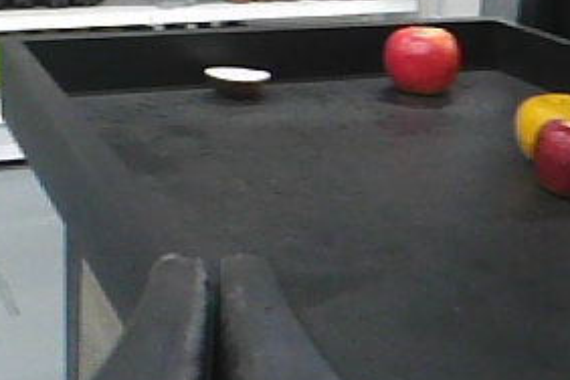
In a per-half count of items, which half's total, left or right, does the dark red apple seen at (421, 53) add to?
right
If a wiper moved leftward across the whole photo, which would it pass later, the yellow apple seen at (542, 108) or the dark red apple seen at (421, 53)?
the dark red apple
